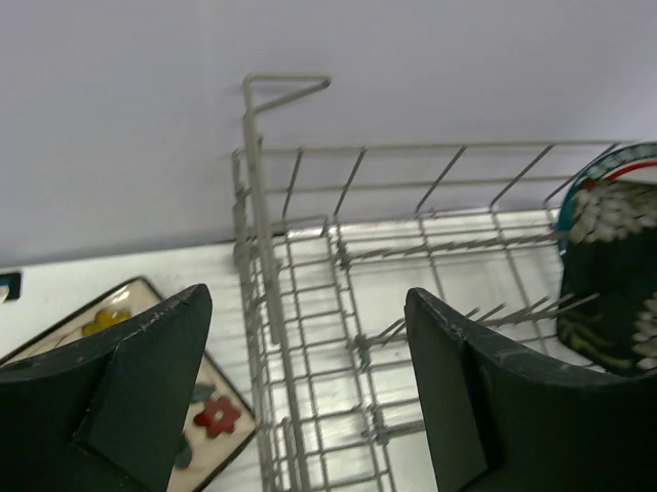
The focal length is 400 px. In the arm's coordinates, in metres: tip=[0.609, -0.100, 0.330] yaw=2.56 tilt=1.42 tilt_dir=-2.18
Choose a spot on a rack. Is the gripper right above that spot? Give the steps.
Rack: at (326, 281)
Going straight down, the gripper lands at: (256, 414)
Error right in the image: about 0.071 m
Error up in the image: about 0.152 m
Image right, in the arm's axes = (cos(yaw), sin(yaw)) = (cos(2.56), sin(2.56)) = (-0.836, 0.549)
Image up, in the arm's axes = (-sin(yaw), cos(yaw)) = (-0.549, -0.836)
Move = error right * image right + error up * image up = 0.071 * (-0.836, 0.549) + 0.152 * (-0.549, -0.836) = (-0.143, -0.088) m
Target = tip + move = (0.609, -0.100) + (-0.143, -0.088) = (0.466, -0.188) m
Distance to move = sqrt((-0.143)^2 + (-0.088)^2) = 0.168 m
Lined up (within 0.02 m)? 0.168 >= 0.02, so no
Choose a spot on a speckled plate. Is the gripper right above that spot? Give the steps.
Speckled plate: at (213, 441)
Going straight down, the gripper lands at: (256, 414)
Error right in the image: about -0.038 m
Error up in the image: about -0.026 m
Image right, in the arm's axes = (cos(yaw), sin(yaw)) = (cos(2.56), sin(2.56)) = (-0.836, 0.549)
Image up, in the arm's axes = (-sin(yaw), cos(yaw)) = (-0.549, -0.836)
Move = error right * image right + error up * image up = -0.038 * (-0.836, 0.549) + (-0.026) * (-0.549, -0.836) = (0.046, 0.001) m
Target = tip + move = (0.609, -0.100) + (0.046, 0.001) = (0.655, -0.099) m
Distance to move = sqrt(0.046^2 + 0.001^2) = 0.046 m
Lined up (within 0.02 m)? 0.046 >= 0.02, so no
